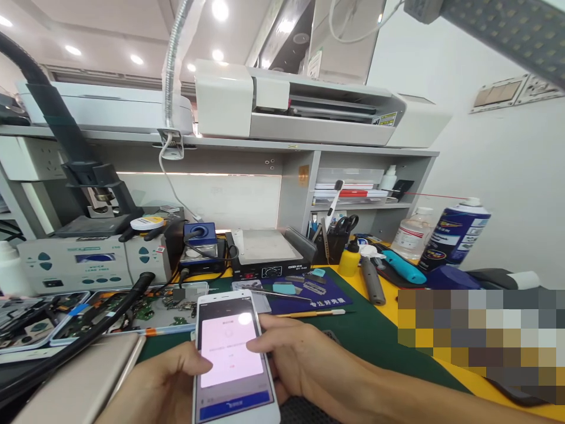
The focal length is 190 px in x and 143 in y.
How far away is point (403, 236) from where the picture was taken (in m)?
0.524

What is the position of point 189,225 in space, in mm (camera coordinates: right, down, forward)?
(-212, 42, 405)

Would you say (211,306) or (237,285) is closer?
(211,306)

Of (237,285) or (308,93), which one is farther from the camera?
(308,93)

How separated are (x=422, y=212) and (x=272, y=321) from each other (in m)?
0.478

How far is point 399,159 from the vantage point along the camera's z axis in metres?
0.560

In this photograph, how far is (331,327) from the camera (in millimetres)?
295

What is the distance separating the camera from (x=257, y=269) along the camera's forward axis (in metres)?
0.359

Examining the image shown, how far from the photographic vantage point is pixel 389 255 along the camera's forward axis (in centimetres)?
47.5

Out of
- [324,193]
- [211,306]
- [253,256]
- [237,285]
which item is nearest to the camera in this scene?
[211,306]

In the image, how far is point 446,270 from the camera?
0.394 meters

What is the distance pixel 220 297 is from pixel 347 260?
27.9 centimetres

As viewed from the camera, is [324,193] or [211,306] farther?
[324,193]

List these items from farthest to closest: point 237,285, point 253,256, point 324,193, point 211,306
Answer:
point 324,193 → point 253,256 → point 237,285 → point 211,306

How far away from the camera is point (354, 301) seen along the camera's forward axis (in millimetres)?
343

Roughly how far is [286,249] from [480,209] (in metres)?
0.380

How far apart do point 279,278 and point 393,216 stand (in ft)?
1.459

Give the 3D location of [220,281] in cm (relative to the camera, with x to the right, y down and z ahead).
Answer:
(-12.5, 18.3, 36.4)

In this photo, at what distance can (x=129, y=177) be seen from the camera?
0.445 m

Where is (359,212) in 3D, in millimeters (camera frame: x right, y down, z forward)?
(247, 3, 650)

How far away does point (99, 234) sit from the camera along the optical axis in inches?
10.49

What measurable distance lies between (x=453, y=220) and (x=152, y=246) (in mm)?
562

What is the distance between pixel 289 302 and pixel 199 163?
483 mm
